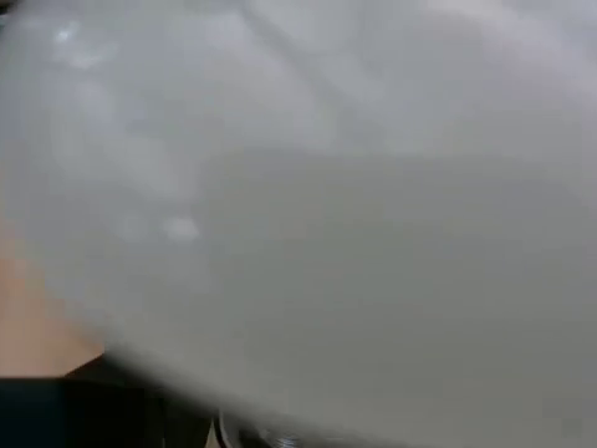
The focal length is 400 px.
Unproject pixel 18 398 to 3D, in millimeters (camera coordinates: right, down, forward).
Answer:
(-24, 15, 32)

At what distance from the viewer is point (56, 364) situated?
18.3 cm

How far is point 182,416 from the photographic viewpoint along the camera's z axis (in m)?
0.067

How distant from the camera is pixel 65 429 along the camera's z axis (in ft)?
0.111

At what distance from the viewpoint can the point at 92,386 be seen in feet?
0.121

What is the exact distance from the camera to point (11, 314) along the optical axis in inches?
7.65

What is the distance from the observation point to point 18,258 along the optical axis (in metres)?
0.217

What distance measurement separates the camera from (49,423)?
0.110 feet

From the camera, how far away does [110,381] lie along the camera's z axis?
0.054 m

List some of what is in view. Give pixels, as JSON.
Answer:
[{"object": "dome", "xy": [338, 212]}]
